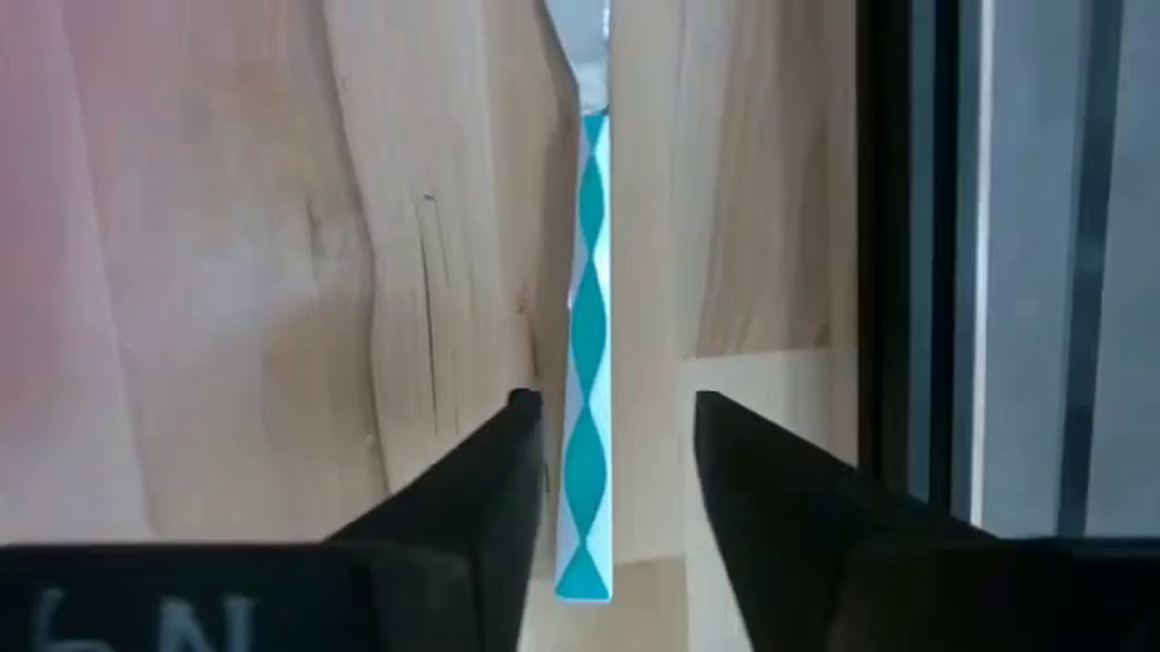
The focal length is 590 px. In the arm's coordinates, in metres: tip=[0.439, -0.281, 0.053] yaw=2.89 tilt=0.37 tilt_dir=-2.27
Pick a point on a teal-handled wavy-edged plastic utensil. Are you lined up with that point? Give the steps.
Teal-handled wavy-edged plastic utensil: at (588, 345)
Spot straight below the gripper: (593, 392)
Error right in the picture ≈ -0.001 m
Error up in the picture ≈ 0.011 m
Picture right, in the arm's axes = (cos(yaw), sin(yaw)) = (cos(2.89), sin(2.89)) = (-0.969, 0.249)
Picture up, in the arm's axes = (-sin(yaw), cos(yaw)) = (-0.249, -0.969)
Move = error right × picture right + error up × picture up = -0.001 × (-0.969, 0.249) + 0.011 × (-0.249, -0.969) = (-0.002, -0.011) m
Goal = tip + move = (0.439, -0.281) + (-0.002, -0.011) = (0.437, -0.292) m
Distance to move = √((-0.002)² + (-0.011)²) = 0.011 m
Lined up (within 0.02 m)? 0.011 < 0.02, so yes
